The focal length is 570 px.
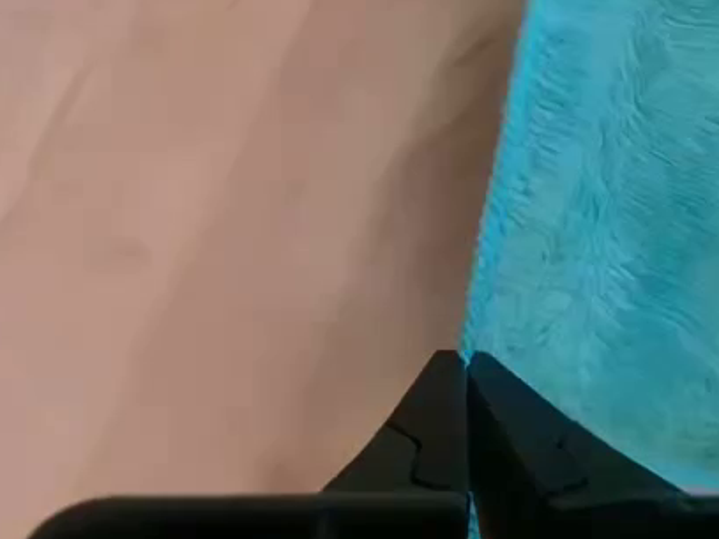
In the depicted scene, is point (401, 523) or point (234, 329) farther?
point (234, 329)

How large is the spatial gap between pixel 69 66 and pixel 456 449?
183 millimetres

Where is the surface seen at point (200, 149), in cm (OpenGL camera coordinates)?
(-5.0, 3.8, -19.0)

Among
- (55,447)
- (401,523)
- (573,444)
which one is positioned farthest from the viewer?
(55,447)

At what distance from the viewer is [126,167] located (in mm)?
188

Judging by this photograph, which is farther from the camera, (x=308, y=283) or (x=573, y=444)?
(x=308, y=283)

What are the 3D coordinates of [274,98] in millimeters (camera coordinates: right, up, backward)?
(-27, 57, -194)

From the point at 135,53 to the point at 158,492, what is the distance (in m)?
0.137

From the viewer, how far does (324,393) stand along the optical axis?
0.597ft

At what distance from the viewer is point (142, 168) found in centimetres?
18.8

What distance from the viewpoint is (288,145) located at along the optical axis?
7.56 inches

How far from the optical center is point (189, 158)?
19.0cm

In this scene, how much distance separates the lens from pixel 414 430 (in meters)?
0.073

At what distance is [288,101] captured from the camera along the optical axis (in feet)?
0.638

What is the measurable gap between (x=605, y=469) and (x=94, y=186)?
173 millimetres

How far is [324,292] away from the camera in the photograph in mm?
186

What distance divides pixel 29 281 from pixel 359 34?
13.2cm

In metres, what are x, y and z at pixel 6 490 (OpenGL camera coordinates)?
(-0.101, -0.063, -0.174)

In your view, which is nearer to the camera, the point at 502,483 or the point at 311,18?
the point at 502,483

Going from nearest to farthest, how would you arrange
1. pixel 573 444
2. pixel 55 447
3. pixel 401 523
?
pixel 401 523, pixel 573 444, pixel 55 447

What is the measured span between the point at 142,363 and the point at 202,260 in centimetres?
3.6

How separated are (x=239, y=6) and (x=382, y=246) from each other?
0.312 feet

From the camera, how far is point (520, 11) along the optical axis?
0.205m
